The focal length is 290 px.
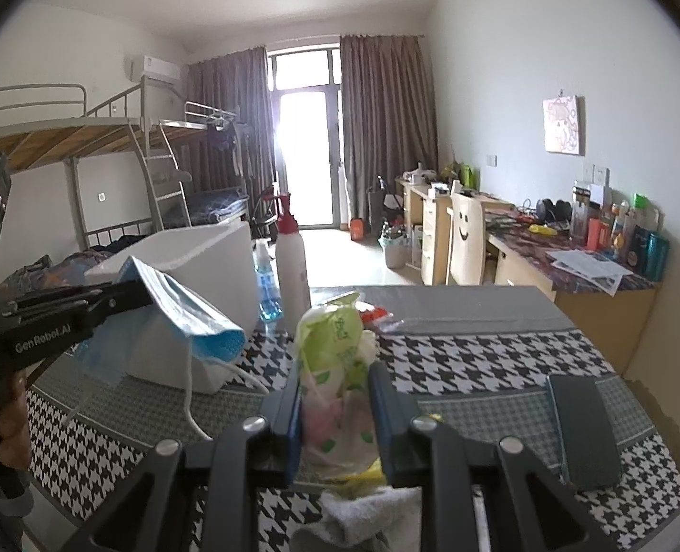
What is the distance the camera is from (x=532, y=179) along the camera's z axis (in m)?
1.42

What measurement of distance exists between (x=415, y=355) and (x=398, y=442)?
317 mm

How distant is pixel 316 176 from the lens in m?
3.88

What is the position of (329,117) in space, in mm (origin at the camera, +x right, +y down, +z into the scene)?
(-130, -2152, 3536)

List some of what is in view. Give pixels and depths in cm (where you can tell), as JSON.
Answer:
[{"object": "box", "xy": [208, 264], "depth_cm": 29.6}, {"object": "dark phone", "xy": [583, 432]}, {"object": "small blue bottle", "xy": [269, 285], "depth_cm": 45.9}, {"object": "green tissue pack", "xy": [335, 350], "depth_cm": 11.4}, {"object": "houndstooth tablecloth", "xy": [480, 355], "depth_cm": 35.7}, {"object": "mask", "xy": [185, 317], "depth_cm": 11.6}]

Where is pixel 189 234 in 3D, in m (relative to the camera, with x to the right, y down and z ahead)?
(-0.230, -0.067, 0.402)

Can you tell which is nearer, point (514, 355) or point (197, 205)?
point (514, 355)

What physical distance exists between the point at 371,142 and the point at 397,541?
3874 mm

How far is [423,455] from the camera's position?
67mm

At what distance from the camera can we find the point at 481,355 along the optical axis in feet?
1.17

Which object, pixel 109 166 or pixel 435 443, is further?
pixel 109 166

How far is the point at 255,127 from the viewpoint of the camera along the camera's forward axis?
341.0cm

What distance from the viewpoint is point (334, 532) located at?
0.440 ft

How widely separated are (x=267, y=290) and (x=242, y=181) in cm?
346.7

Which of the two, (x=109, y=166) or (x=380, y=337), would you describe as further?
(x=109, y=166)

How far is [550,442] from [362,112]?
3876 mm

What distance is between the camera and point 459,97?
92.81 inches

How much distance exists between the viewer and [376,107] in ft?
10.84
